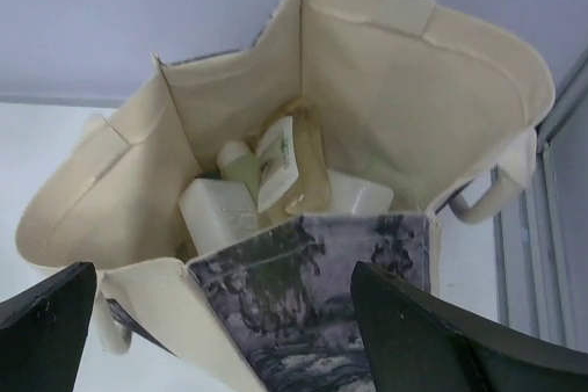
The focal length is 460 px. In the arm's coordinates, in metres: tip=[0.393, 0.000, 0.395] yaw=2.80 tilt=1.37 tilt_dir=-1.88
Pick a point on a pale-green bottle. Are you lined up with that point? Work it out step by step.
Pale-green bottle: at (241, 169)
Where the gripper would land if it went straight down: (273, 384)
Gap right in the picture ≈ -0.027 m
Gap up in the picture ≈ 0.237 m
Picture right, in the arm's axes = (cos(yaw), sin(yaw)) = (cos(2.80), sin(2.80)) = (-0.942, 0.335)
Picture up, in the arm's axes = (-sin(yaw), cos(yaw)) = (-0.335, -0.942)
Move = gap right × picture right + gap up × picture up = -0.027 × (-0.942, 0.335) + 0.237 × (-0.335, -0.942) = (-0.054, -0.232) m
New position = tip + move = (0.393, 0.000) + (-0.054, -0.232) = (0.339, -0.232) m
Distance to move = √((-0.054)² + (-0.232)²) = 0.238 m
Lined up (within 0.02 m)? 0.238 ≥ 0.02, so no
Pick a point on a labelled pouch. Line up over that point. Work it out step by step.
Labelled pouch: at (278, 161)
Where the gripper would land if it went straight down: (273, 384)
Gap right in the picture ≈ 0.016 m
Gap up in the picture ≈ 0.218 m
Picture right, in the arm's axes = (cos(yaw), sin(yaw)) = (cos(2.80), sin(2.80)) = (-0.942, 0.335)
Picture up, in the arm's axes = (-sin(yaw), cos(yaw)) = (-0.335, -0.942)
Move = gap right × picture right + gap up × picture up = 0.016 × (-0.942, 0.335) + 0.218 × (-0.335, -0.942) = (-0.088, -0.200) m
New position = tip + move = (0.393, 0.000) + (-0.088, -0.200) = (0.305, -0.200) m
Distance to move = √((-0.088)² + (-0.200)²) = 0.219 m
Lined up to begin with (within 0.02 m)? 0.219 ≥ 0.02, so no
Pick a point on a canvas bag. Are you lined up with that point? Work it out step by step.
Canvas bag: at (143, 197)
Where the gripper would land if it went straight down: (273, 384)
Gap right in the picture ≈ -0.104 m
Gap up in the picture ≈ 0.150 m
Picture right, in the arm's axes = (cos(yaw), sin(yaw)) = (cos(2.80), sin(2.80)) = (-0.942, 0.335)
Picture up, in the arm's axes = (-sin(yaw), cos(yaw)) = (-0.335, -0.942)
Move = gap right × picture right + gap up × picture up = -0.104 × (-0.942, 0.335) + 0.150 × (-0.335, -0.942) = (0.048, -0.176) m
New position = tip + move = (0.393, 0.000) + (0.048, -0.176) = (0.441, -0.176) m
Distance to move = √(0.048² + (-0.176)²) = 0.182 m
Lined up (within 0.02 m)? 0.182 ≥ 0.02, so no
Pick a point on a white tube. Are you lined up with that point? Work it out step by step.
White tube: at (216, 217)
Where the gripper would land if it went straight down: (273, 384)
Gap right in the picture ≈ -0.052 m
Gap up in the picture ≈ 0.167 m
Picture right, in the arm's axes = (cos(yaw), sin(yaw)) = (cos(2.80), sin(2.80)) = (-0.942, 0.335)
Picture up, in the arm's axes = (-sin(yaw), cos(yaw)) = (-0.335, -0.942)
Move = gap right × picture right + gap up × picture up = -0.052 × (-0.942, 0.335) + 0.167 × (-0.335, -0.942) = (-0.007, -0.175) m
New position = tip + move = (0.393, 0.000) + (-0.007, -0.175) = (0.386, -0.175) m
Distance to move = √((-0.007)² + (-0.175)²) = 0.175 m
Lined up (within 0.02 m)? 0.175 ≥ 0.02, so no
